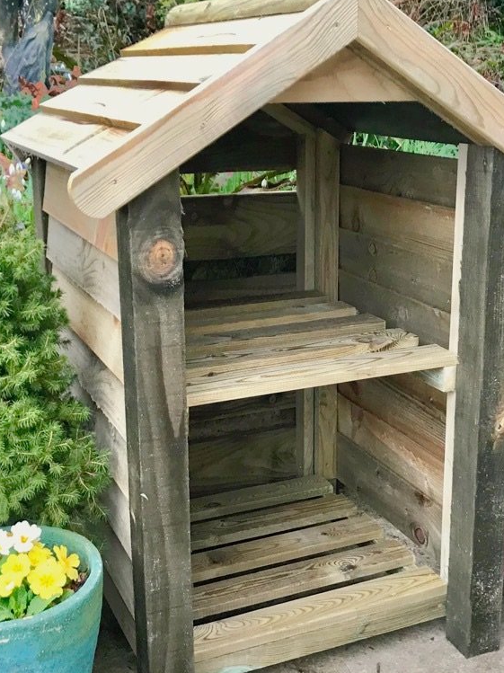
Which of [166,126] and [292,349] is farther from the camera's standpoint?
[292,349]

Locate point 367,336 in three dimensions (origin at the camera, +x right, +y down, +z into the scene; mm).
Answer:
(368, 0, 2851)

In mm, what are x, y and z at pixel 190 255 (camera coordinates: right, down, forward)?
(-235, -308, 3450)

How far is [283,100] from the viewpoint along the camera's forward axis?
2.23m

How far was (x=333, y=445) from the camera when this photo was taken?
12.3 ft

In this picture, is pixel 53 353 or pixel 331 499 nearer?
pixel 53 353

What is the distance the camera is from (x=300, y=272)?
3561mm

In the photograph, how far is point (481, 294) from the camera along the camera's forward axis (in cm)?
254

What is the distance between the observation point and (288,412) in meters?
3.75

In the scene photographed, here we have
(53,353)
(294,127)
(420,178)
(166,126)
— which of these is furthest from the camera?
(294,127)

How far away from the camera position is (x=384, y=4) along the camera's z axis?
7.06 ft

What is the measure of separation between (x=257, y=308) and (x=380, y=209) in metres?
0.56

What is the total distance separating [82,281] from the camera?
2733 millimetres

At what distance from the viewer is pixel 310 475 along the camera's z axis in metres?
3.74

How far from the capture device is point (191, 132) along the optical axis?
6.70 ft

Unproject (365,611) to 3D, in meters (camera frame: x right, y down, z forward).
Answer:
(0.35, 0.84, 2.76)

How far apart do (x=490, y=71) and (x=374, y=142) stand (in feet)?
11.3

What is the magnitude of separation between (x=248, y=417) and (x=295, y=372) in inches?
47.3

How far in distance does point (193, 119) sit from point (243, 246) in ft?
5.05

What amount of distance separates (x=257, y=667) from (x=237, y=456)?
1.16 metres

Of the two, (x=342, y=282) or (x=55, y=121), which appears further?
(x=342, y=282)

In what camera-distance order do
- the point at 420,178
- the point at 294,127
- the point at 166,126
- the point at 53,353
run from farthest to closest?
1. the point at 294,127
2. the point at 420,178
3. the point at 53,353
4. the point at 166,126

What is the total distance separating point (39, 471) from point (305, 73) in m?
1.20
